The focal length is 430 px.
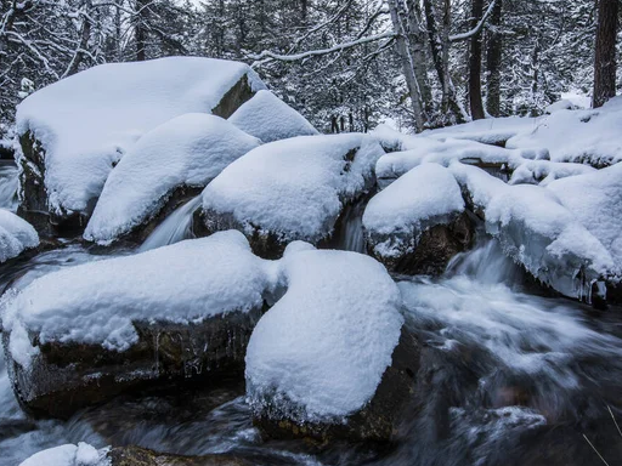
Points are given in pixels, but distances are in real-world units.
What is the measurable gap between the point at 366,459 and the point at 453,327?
1.74 metres

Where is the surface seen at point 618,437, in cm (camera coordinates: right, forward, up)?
(172, 239, -115)

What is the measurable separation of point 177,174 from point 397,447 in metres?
4.27

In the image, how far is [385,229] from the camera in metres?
4.39

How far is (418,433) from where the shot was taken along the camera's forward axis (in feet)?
8.35

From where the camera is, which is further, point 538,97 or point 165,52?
point 165,52

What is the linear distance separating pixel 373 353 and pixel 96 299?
5.99ft

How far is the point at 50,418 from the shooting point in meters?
2.90

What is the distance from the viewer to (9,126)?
51.0 ft

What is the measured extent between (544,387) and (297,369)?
178cm

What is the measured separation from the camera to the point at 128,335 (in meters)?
2.84

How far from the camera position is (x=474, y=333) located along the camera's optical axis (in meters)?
3.65

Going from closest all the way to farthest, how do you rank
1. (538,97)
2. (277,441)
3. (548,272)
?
(277,441)
(548,272)
(538,97)

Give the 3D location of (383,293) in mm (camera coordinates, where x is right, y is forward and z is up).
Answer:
(492, 2918, -408)

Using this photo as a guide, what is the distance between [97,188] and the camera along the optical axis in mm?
6219

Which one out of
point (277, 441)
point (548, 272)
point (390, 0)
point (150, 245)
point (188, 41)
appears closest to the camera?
point (277, 441)

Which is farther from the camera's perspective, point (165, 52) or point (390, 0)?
point (165, 52)

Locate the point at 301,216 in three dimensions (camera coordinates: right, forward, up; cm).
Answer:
(-9, 449, 17)

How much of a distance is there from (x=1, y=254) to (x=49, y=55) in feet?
43.1

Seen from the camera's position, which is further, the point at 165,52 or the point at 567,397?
the point at 165,52

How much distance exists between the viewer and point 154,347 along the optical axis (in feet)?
9.48

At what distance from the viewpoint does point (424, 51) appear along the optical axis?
29.2 ft

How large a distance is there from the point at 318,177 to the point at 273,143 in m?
0.93
